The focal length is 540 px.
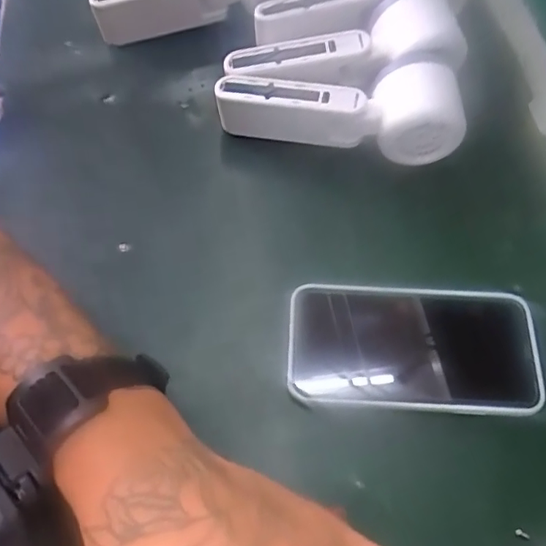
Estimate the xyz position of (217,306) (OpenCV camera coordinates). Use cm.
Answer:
(-3.4, 2.0, 32.4)

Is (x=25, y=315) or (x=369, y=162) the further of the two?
(x=369, y=162)

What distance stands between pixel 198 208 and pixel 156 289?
0.062 metres

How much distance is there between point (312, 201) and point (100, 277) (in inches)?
5.70

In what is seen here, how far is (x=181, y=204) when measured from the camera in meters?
0.361

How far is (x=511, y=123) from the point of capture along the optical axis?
0.381 m

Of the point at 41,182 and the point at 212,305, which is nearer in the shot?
the point at 212,305

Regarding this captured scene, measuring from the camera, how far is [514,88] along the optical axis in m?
0.393

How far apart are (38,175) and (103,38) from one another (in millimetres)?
125

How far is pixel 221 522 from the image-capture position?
195mm

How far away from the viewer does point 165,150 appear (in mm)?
372

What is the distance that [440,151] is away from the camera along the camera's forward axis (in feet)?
1.200

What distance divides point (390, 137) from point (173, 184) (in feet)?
0.485

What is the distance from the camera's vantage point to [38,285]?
0.267 m

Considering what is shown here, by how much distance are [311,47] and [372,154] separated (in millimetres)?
82

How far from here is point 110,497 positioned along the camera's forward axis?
8.05 inches

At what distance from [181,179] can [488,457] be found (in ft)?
0.836

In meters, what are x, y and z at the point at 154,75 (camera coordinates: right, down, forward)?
(-0.087, -0.146, 0.397)

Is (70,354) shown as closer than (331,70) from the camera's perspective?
Yes

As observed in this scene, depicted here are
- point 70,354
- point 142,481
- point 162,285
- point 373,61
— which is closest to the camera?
point 142,481

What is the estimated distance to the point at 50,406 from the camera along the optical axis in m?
0.220

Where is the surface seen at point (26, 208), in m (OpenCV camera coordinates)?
(-0.162, -0.042, 0.353)

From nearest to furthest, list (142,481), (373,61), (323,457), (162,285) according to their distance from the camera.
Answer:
(142,481)
(323,457)
(162,285)
(373,61)
